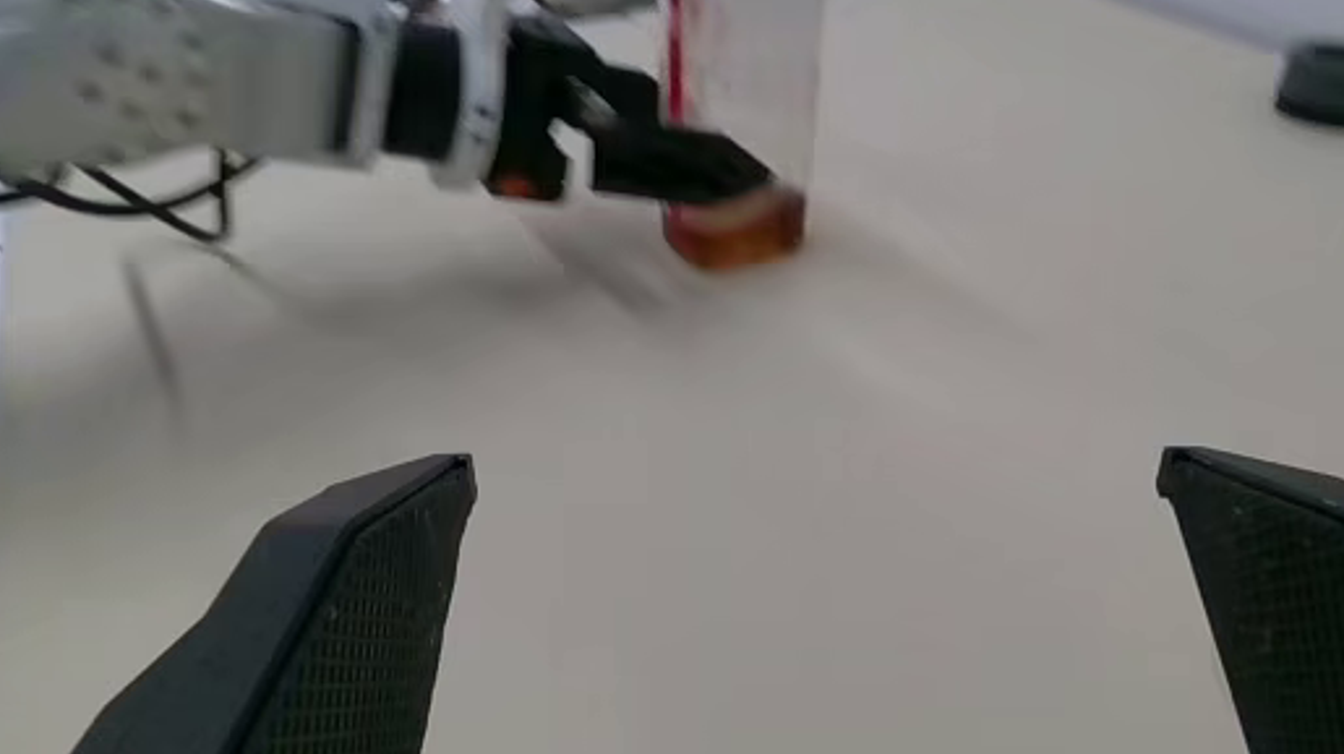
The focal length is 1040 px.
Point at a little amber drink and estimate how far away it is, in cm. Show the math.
Position in the image: (737, 233)
Opposite edges: (664, 53), (818, 53)
Size in the image = 818 - 664 = 154 px
Actual size ~ 5.8 cm
Depth = focal length * actual size / size in the image = 1040 * 5.8 / 154 = 39.2 cm
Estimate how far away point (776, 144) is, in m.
0.40
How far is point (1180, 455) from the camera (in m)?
0.10
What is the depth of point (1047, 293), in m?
0.43
